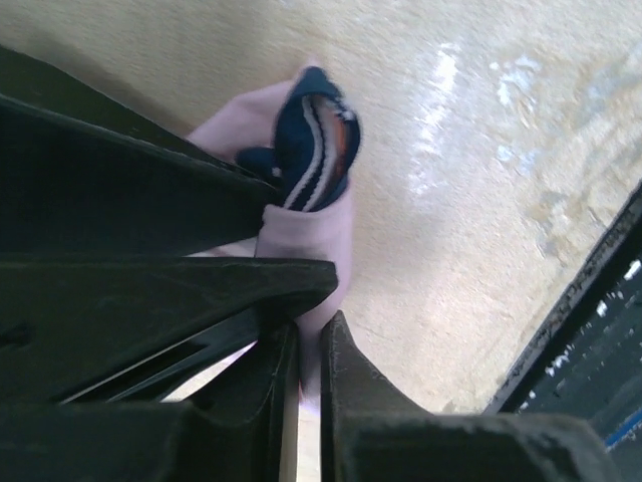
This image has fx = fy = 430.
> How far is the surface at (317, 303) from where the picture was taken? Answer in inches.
4.6
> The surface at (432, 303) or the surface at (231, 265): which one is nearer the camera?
surface at (231, 265)
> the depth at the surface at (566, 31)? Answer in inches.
4.1
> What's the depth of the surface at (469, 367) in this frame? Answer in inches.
7.4
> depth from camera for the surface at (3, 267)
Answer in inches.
2.6
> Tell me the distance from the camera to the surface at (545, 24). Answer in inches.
4.1
